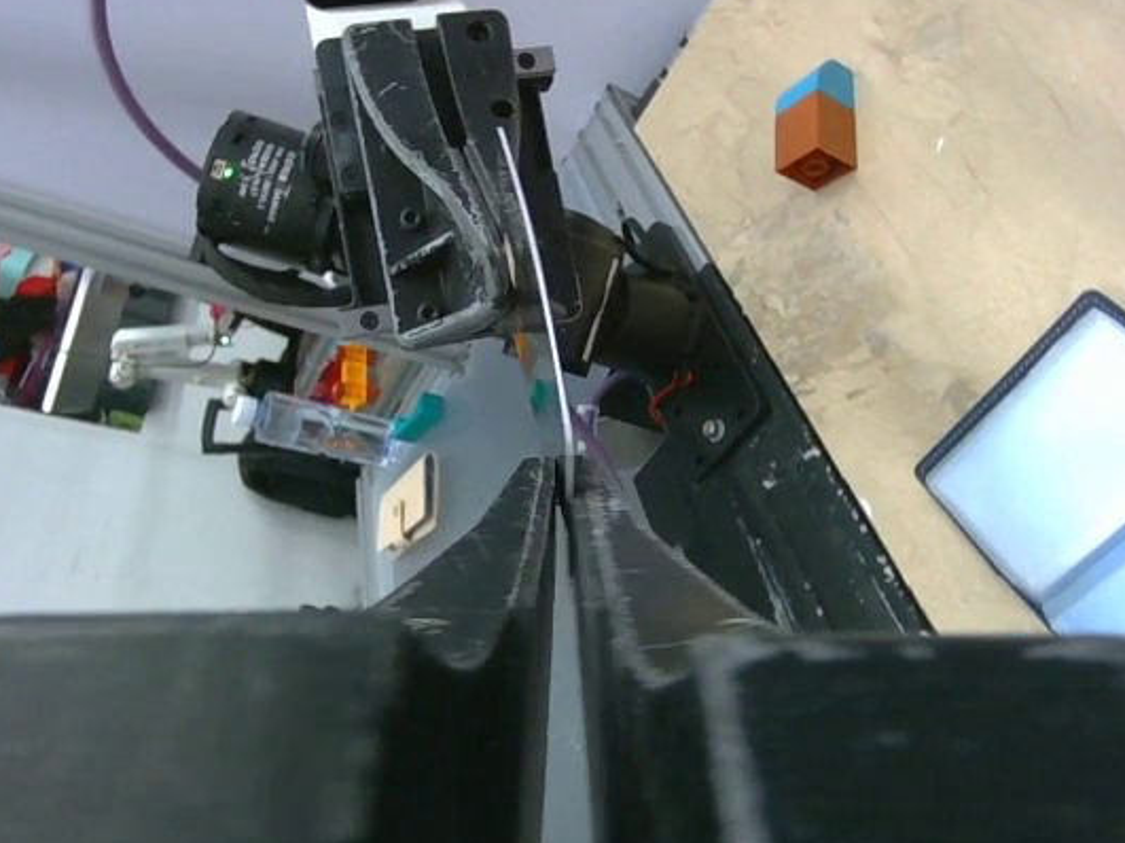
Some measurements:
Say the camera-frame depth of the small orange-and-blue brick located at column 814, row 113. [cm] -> Around 45.1cm
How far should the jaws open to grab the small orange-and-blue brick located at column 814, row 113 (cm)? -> Around 4.2cm
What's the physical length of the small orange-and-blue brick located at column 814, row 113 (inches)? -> Around 2.5in
